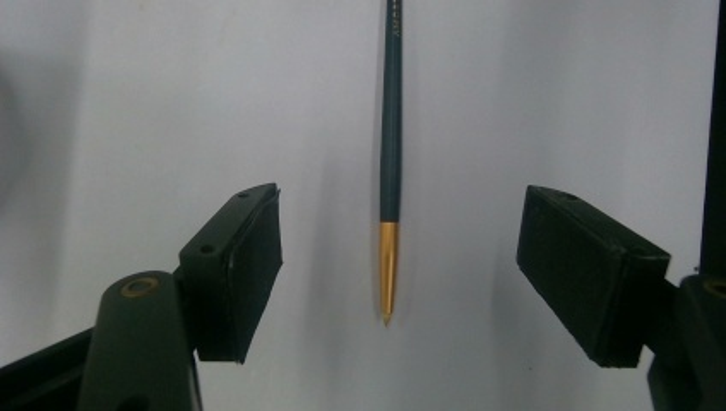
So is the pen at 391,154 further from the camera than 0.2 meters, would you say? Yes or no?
no
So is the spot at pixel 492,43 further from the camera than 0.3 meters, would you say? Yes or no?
no
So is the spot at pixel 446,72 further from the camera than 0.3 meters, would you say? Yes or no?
no
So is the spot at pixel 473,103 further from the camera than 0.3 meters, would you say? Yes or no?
no
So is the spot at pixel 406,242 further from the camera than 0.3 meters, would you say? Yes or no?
no
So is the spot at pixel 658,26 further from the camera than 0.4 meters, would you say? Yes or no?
no
